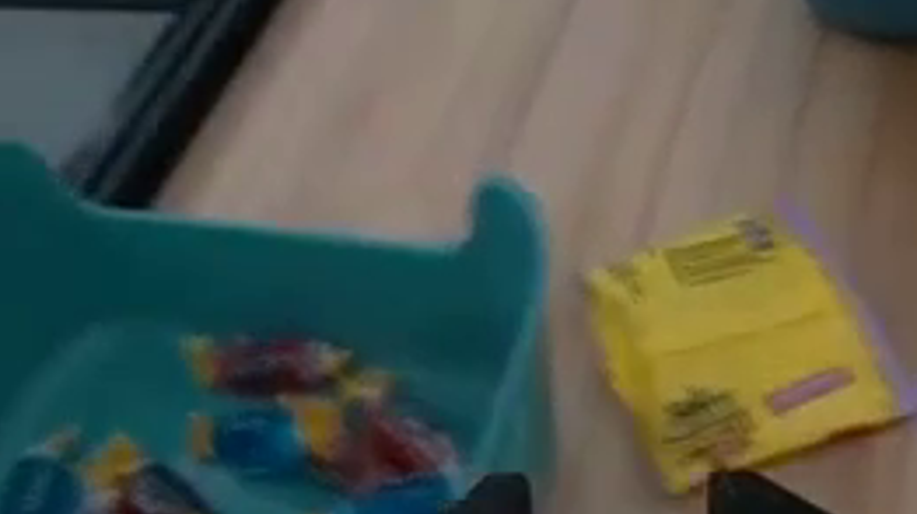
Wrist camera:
- Can I get the width of the yellow packet seen at (x=736, y=337)? No need to be exact. Say it as you would aloud.
- Seven centimetres.
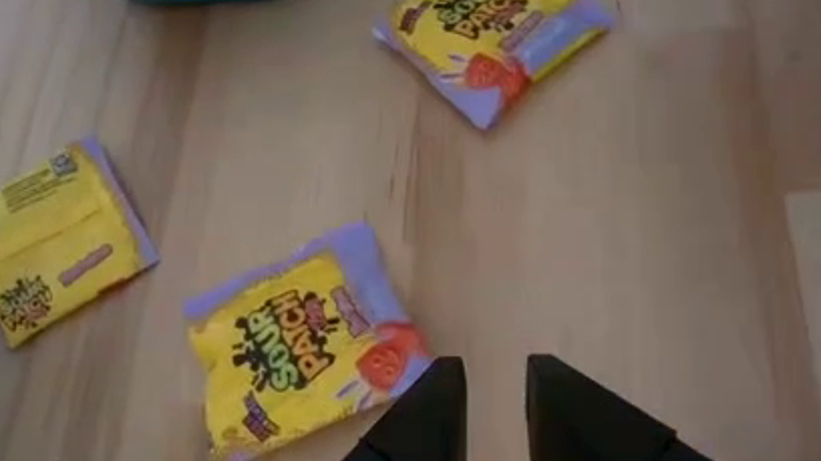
- Can I get the width of the purple-edged packet seen at (x=304, y=337)? No need to be exact. Say it as you would aloud.
- Eight centimetres.
